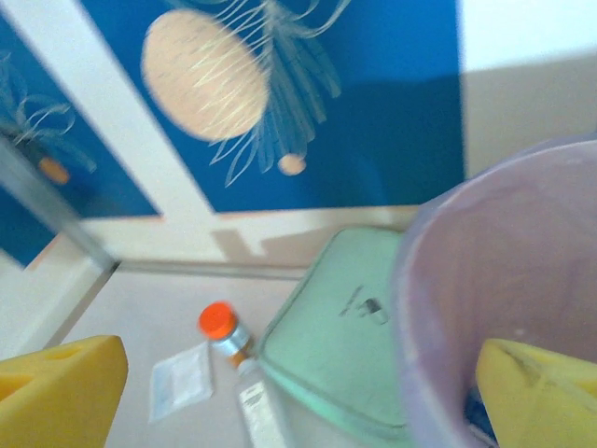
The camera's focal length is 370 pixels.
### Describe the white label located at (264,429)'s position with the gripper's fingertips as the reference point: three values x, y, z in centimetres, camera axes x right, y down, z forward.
(-3.9, 20.9, 33.5)

